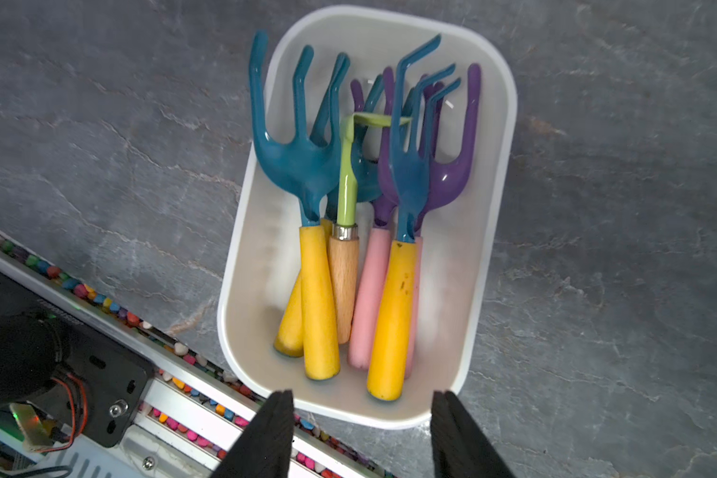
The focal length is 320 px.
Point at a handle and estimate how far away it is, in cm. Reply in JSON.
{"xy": [393, 324], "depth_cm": 21.6}
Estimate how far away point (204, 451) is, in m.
0.27
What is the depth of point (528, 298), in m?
0.26
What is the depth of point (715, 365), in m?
0.26
